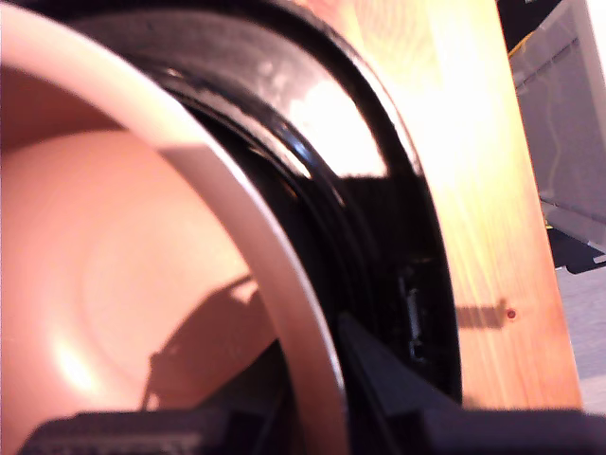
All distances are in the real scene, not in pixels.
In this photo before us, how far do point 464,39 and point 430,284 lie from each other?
0.768 feet

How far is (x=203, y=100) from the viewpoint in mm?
133

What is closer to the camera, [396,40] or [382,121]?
[382,121]

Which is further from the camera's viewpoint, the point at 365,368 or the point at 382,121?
the point at 382,121

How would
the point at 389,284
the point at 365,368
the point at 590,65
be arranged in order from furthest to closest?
the point at 590,65 > the point at 389,284 > the point at 365,368

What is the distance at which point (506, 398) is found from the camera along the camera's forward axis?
1.010 feet

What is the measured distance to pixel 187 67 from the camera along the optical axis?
134mm

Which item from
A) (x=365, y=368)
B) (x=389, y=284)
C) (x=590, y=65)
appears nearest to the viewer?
(x=365, y=368)

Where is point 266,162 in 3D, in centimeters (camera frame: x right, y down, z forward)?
(-1.3, -2.0, 13.5)

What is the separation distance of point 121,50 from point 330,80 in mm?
67

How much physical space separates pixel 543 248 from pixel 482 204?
0.051 m

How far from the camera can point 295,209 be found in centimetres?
13.4

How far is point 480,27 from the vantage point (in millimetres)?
294

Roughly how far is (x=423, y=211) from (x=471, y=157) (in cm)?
19.4

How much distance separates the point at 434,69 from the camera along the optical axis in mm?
300

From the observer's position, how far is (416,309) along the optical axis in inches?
5.00

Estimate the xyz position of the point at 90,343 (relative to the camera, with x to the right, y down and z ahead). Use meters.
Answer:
(-0.080, 0.044, 0.160)

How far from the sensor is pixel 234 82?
13.4 cm

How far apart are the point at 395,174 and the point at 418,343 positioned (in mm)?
51

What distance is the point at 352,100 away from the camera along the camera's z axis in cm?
13.1

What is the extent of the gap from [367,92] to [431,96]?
7.57 inches

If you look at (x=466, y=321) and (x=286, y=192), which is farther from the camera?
(x=466, y=321)

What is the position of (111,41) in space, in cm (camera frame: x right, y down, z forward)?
(-6.2, -5.9, 13.7)
